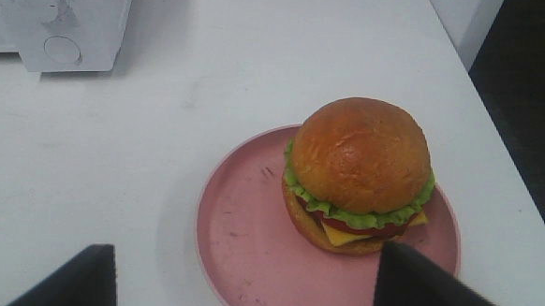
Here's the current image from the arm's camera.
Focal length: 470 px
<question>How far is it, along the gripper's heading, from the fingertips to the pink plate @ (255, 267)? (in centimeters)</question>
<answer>approx. 21.8 cm</answer>
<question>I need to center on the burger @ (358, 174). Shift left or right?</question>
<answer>right</answer>
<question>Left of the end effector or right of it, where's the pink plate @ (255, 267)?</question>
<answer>right</answer>
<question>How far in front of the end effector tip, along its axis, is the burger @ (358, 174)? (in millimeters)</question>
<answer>approx. 198 mm</answer>
